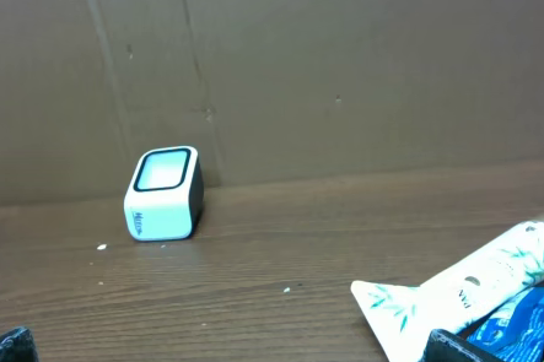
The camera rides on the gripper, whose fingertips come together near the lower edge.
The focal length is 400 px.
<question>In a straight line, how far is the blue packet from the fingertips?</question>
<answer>roughly 26.3cm</answer>
